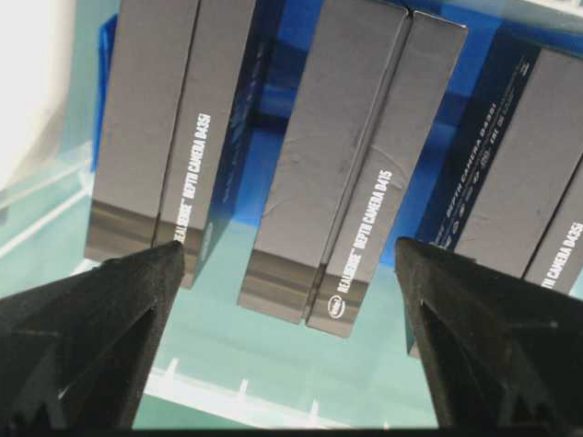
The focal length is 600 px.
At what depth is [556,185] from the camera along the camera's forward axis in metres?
0.23

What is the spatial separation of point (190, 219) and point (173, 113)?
0.157 ft

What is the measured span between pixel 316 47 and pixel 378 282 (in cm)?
16.9

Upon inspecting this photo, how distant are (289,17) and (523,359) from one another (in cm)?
27.3

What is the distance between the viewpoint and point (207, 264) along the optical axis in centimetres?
32.7

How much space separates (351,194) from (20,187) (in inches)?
6.31

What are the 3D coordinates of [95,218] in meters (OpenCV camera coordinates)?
(-0.090, 0.000, 0.274)

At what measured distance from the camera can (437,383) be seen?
0.13 metres

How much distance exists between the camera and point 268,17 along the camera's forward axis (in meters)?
0.28

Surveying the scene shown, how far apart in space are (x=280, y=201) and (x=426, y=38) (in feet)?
0.29

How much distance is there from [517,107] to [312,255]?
102 mm

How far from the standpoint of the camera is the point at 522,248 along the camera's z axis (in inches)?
9.60

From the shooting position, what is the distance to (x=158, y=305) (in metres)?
0.14

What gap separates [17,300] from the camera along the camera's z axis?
96mm

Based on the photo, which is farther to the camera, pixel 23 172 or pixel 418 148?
pixel 23 172

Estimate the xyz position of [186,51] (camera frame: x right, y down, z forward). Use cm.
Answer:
(-4.2, -6.7, 24.1)

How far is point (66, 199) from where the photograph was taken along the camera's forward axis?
1.076ft

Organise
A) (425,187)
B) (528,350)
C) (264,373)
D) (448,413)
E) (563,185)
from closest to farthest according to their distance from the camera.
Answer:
1. (528,350)
2. (448,413)
3. (563,185)
4. (264,373)
5. (425,187)

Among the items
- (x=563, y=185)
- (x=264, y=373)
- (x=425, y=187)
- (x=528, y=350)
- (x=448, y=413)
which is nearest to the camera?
(x=528, y=350)

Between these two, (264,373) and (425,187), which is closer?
(264,373)

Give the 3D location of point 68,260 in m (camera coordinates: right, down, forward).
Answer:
(-0.116, 0.022, 0.311)

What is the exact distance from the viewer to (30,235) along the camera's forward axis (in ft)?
0.98

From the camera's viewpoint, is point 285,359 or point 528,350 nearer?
point 528,350
